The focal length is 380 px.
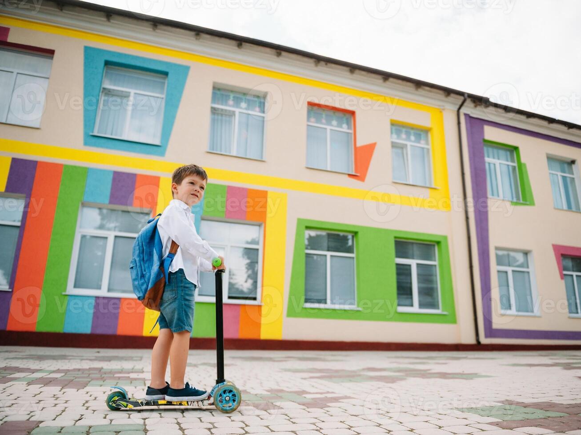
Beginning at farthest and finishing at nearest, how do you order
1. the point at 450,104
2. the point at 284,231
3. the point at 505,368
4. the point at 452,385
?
the point at 450,104 → the point at 284,231 → the point at 505,368 → the point at 452,385

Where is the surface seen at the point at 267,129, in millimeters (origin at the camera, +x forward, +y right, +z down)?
(9923, -599, -2289)

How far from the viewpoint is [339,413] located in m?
2.85

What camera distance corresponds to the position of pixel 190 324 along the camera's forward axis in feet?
9.09

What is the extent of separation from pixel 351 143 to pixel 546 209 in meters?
7.06

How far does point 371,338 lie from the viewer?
9.40 metres

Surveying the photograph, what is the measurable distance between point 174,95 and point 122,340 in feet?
18.7

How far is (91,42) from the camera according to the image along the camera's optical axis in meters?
8.94

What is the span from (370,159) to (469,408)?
8208 millimetres

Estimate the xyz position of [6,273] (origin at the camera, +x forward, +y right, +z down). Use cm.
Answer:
(761, -563, 111)

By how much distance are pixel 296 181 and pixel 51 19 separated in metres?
6.72

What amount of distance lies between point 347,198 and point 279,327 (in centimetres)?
376

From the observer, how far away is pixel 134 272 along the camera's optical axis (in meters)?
2.71

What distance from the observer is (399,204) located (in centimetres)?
1056

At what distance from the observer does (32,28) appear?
8.66 m

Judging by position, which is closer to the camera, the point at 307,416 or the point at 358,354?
the point at 307,416

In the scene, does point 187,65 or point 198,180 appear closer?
point 198,180

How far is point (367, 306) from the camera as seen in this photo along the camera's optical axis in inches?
376

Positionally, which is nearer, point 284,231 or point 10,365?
point 10,365

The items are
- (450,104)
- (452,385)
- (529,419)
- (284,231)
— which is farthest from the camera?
(450,104)

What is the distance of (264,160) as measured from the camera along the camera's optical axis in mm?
9603

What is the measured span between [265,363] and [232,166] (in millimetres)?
4857

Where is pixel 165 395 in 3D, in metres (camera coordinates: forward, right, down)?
(2.74, -0.90, 1.28)
